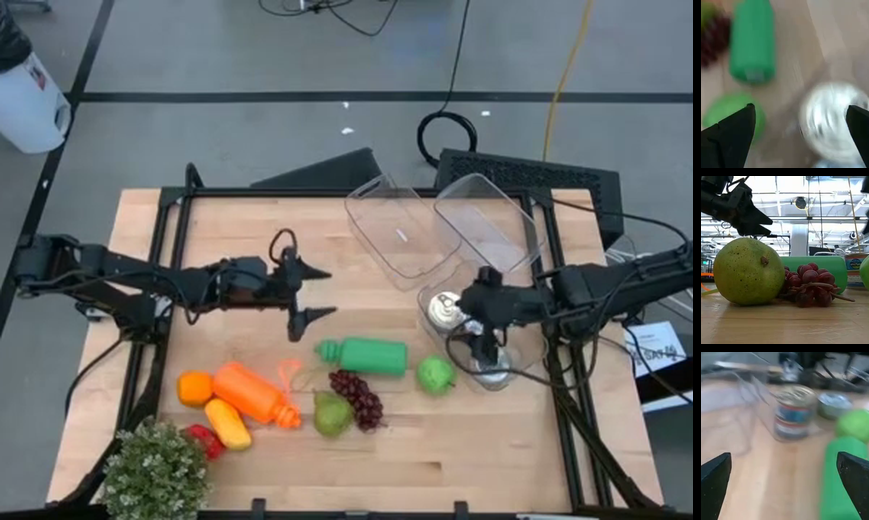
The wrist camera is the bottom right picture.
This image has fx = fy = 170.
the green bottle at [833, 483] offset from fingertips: right by 3 inches, then down by 3 inches, then forward by 3 inches
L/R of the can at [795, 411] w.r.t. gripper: right
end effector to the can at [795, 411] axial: 9 inches
